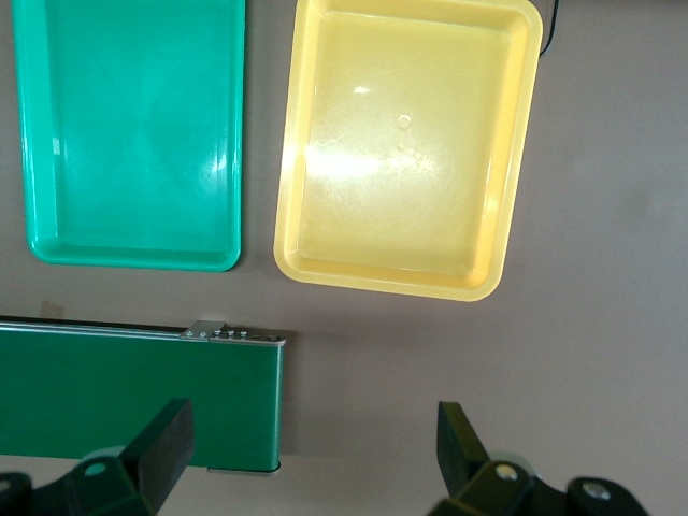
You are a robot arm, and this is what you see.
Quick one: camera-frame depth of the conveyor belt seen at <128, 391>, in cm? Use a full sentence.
Measured from the camera, the conveyor belt seen at <128, 391> is 46.1 cm away.
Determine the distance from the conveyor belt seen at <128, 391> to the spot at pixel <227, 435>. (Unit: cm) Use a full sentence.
The distance separating the conveyor belt seen at <128, 391> and the spot at pixel <227, 435> is roughly 12.1 cm.
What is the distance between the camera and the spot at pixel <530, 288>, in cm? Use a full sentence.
From the viewpoint of this photo, the spot at pixel <530, 288> is 50.9 cm away.
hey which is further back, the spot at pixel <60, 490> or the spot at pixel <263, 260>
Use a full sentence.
Of the spot at pixel <60, 490> and the spot at pixel <263, 260>, the one sitting further away is the spot at pixel <263, 260>.
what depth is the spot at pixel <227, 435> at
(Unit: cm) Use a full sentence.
From where the picture was taken, the spot at pixel <227, 435> is about 46.8 cm away.
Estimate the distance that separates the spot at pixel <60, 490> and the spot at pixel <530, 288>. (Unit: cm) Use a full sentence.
Between the spot at pixel <60, 490> and the spot at pixel <530, 288>, the distance is 50.4 cm.
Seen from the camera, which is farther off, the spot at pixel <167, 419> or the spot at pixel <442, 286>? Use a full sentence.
In terms of distance to the camera, between the spot at pixel <167, 419> and the spot at pixel <442, 286> the larger belongs to the spot at pixel <442, 286>.
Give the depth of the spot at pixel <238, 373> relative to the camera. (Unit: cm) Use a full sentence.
The z-distance from the camera to the spot at pixel <238, 373> is 45.8 cm.
